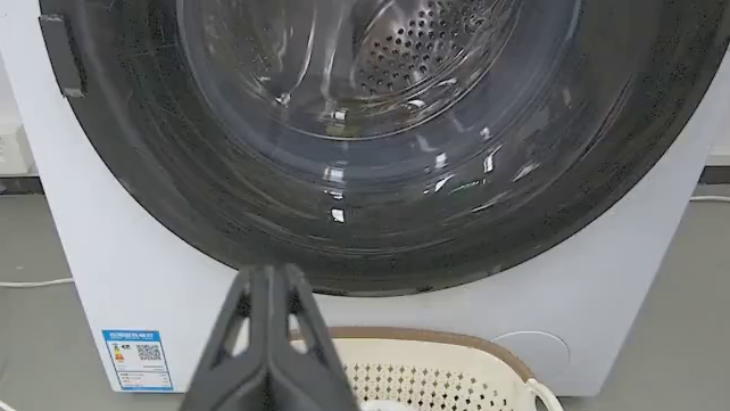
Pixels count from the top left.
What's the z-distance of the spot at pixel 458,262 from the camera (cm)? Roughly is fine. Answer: 51 cm
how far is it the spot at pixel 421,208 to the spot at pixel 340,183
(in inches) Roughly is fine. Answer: 3 in
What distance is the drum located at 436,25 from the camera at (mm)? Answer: 490 mm
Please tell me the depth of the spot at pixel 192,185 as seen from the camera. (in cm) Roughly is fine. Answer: 47 cm
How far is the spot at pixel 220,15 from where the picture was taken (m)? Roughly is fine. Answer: 0.46 m
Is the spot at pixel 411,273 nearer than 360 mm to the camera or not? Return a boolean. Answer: false
